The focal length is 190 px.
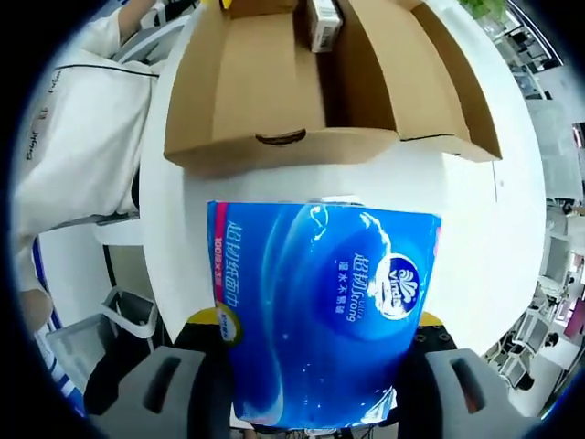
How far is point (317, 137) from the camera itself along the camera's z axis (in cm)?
10.7

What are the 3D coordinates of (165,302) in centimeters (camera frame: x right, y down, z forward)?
(-18.3, 10.2, 18.1)

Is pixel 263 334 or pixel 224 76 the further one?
pixel 224 76

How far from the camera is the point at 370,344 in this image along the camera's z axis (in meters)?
0.057

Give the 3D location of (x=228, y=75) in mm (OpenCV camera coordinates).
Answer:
(-97, -181, 168)

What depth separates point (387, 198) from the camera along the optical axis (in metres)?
0.204

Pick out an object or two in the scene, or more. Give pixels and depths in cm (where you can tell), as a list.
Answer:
- open shoe box (274, 91): 17.6 cm
- white tabletop (475, 238)
- blue tissue pack (324, 311): 5.8 cm

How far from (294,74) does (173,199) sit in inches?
7.92

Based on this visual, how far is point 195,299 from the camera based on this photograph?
0.186 meters

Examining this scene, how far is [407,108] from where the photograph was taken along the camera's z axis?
0.108 m

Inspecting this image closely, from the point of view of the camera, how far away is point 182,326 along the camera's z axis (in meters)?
0.186

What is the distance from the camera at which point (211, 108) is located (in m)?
0.163

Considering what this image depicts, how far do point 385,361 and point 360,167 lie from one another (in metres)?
0.183

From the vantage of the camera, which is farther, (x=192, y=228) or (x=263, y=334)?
(x=192, y=228)

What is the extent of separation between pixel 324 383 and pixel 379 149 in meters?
0.154

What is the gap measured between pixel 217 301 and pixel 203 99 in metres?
0.181

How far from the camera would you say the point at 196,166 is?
4.97 inches

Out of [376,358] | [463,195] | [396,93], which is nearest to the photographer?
[376,358]
